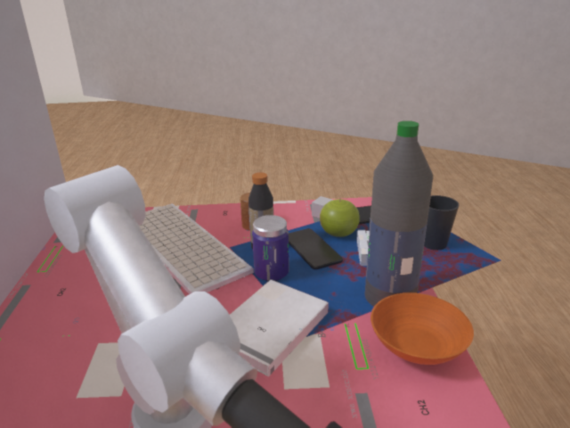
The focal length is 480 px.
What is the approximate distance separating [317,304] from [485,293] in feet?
4.906

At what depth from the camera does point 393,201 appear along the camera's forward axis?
71.7 cm

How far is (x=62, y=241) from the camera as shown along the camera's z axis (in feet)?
1.745

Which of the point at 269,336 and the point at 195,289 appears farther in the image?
the point at 195,289

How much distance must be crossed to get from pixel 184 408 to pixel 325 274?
407mm

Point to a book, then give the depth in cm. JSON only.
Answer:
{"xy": [275, 324], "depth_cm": 75.2}

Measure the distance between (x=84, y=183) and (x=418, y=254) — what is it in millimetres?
510

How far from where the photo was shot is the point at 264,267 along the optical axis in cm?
87.1

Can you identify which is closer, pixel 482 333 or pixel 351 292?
pixel 351 292

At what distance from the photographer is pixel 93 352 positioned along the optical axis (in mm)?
728

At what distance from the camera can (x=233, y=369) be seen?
40.0 cm

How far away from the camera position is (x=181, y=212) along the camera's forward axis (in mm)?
1113

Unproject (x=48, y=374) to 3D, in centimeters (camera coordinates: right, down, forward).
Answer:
(-35.1, 23.8, 69.0)

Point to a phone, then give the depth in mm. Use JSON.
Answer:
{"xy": [313, 249], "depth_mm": 972}

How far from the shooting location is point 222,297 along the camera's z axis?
0.849 metres

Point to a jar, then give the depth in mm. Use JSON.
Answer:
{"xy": [271, 247], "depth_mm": 848}

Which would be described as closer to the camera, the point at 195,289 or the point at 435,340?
the point at 435,340

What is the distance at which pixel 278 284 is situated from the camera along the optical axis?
0.844 metres

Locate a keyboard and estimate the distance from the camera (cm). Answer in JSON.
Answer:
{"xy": [191, 251], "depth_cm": 95.7}

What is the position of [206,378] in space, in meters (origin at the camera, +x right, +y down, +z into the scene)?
(-0.066, 0.137, 0.394)

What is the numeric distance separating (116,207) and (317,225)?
0.624 metres
